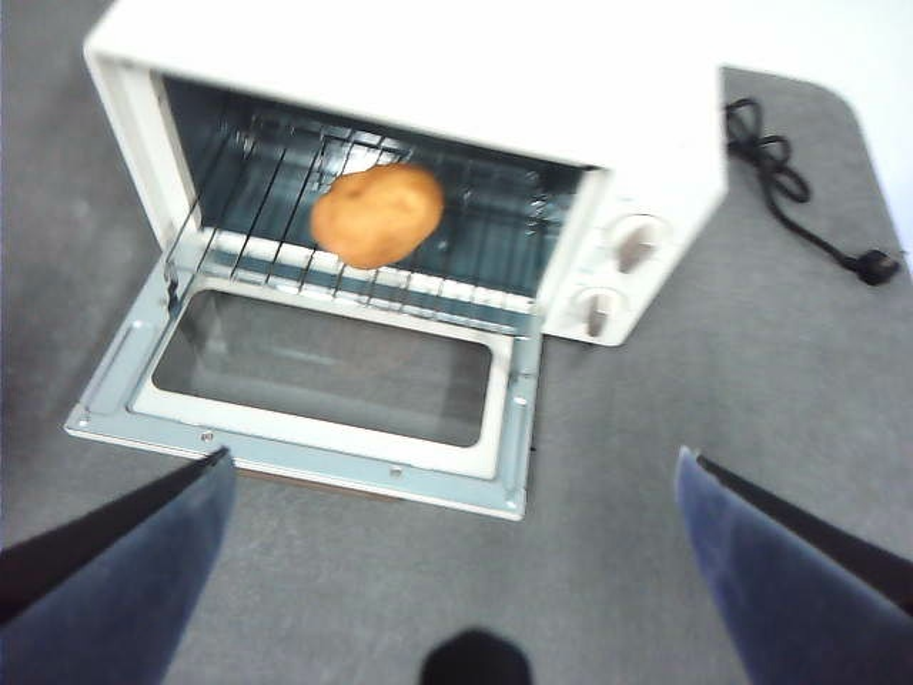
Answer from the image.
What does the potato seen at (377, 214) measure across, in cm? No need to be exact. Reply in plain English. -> Width-wise, the potato seen at (377, 214) comes in at 6cm.
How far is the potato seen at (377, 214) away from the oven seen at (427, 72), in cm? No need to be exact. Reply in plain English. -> The straight-line distance between the potato seen at (377, 214) and the oven seen at (427, 72) is 9cm.
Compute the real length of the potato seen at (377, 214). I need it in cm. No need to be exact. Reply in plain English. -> The overall length of the potato seen at (377, 214) works out to 9cm.
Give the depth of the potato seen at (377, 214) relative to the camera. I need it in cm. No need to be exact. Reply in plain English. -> The camera is separated from the potato seen at (377, 214) by 40cm.
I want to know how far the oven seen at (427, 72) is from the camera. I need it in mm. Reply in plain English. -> Measured from the camera, the oven seen at (427, 72) is 367mm away.
